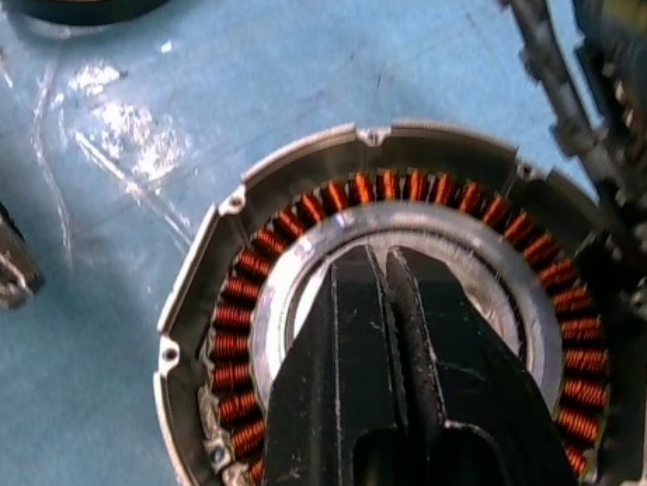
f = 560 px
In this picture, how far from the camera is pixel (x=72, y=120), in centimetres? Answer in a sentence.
Measured from the camera, pixel (x=72, y=120) is 16.7 centimetres away.
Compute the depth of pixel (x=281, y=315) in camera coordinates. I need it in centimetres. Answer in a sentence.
The distance from the camera to pixel (x=281, y=315) is 11.4 centimetres.
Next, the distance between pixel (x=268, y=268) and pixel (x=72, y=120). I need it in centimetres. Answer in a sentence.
In the real scene, pixel (x=268, y=268) and pixel (x=72, y=120) are separated by 9.2 centimetres, point to point.
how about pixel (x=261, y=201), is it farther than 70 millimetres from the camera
yes
